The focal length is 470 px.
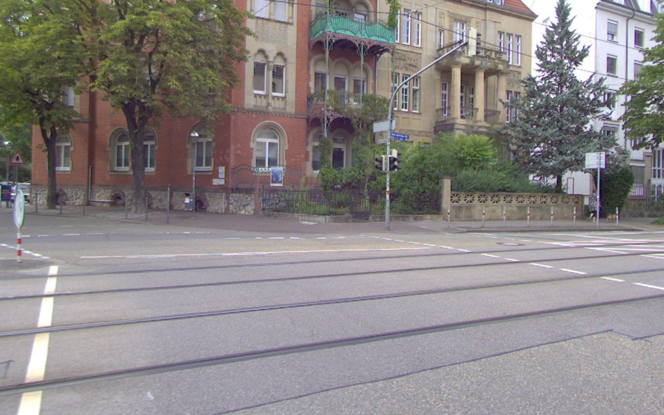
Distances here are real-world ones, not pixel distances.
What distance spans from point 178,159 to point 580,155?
72.2 ft

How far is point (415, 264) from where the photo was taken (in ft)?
29.5

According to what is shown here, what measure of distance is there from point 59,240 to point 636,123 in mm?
28769

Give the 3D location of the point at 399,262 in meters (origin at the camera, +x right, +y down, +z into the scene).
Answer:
(1.27, 1.00, 9.21)

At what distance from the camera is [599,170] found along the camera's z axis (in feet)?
93.6

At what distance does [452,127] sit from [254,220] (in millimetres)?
15610

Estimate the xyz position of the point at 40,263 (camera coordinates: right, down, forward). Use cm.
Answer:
(-500, 92, 770)

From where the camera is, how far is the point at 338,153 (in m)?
31.1

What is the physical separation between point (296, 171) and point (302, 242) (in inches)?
552

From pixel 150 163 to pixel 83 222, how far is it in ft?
36.4

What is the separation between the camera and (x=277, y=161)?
25201mm

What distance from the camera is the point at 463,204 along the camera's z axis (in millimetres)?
24199

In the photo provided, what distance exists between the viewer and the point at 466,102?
32.3 m

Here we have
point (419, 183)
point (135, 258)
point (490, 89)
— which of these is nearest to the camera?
point (135, 258)

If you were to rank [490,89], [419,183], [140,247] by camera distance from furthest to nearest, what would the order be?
1. [490,89]
2. [419,183]
3. [140,247]

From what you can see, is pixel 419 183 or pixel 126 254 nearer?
pixel 126 254

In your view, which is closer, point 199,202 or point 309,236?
point 309,236

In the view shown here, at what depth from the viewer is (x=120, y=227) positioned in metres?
14.9

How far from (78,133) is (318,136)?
15466 millimetres

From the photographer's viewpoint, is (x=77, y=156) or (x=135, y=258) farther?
(x=77, y=156)

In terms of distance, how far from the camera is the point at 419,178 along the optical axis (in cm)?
2320

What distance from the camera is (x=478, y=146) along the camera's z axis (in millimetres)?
26468

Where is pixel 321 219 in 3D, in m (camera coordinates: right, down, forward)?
(-0.48, 0.47, 19.94)
